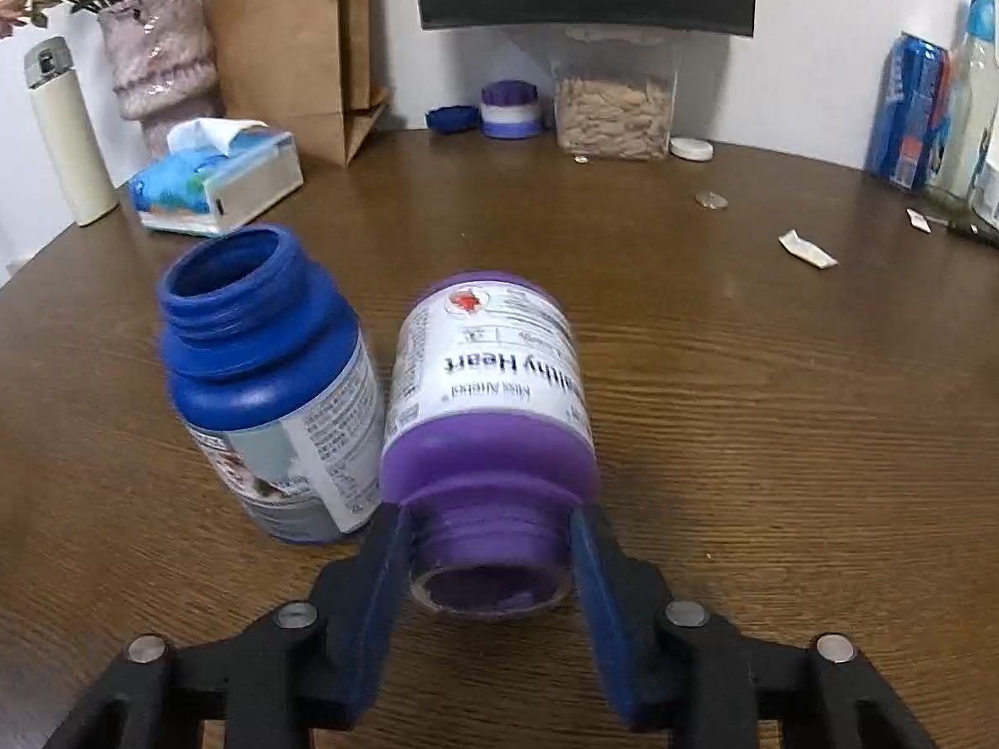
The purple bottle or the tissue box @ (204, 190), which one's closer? The purple bottle
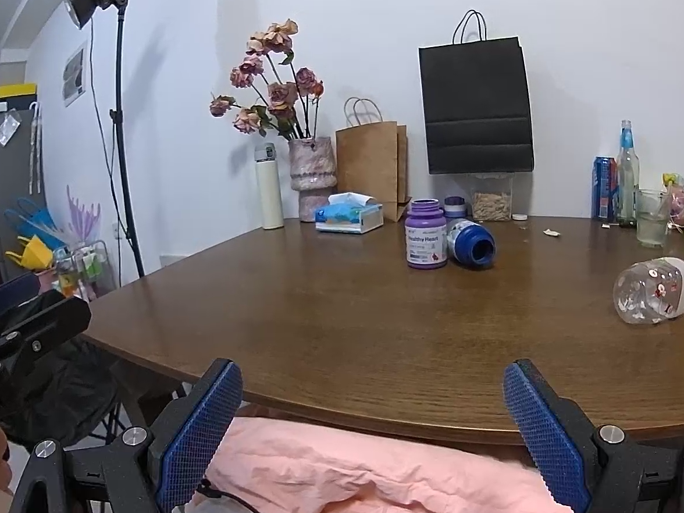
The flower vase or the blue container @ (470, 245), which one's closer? The blue container
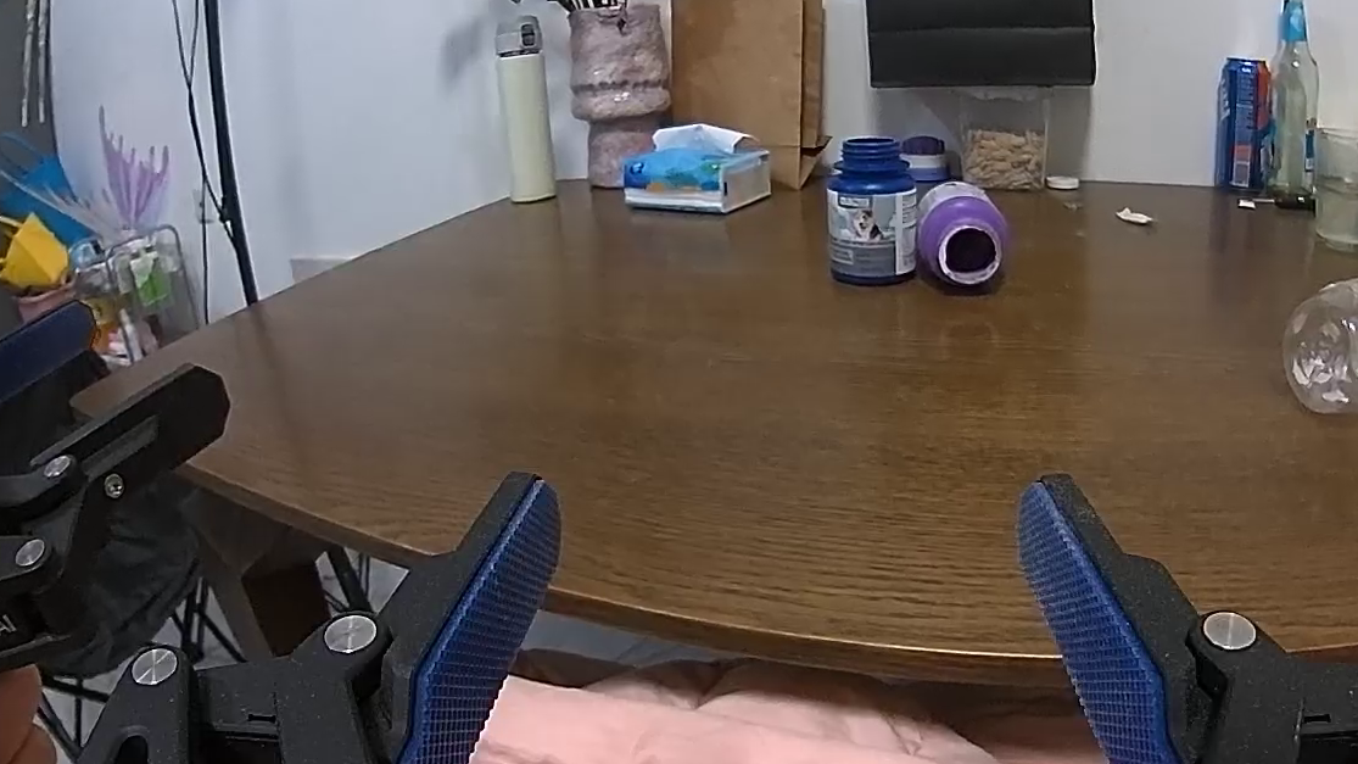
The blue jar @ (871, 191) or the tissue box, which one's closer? The blue jar
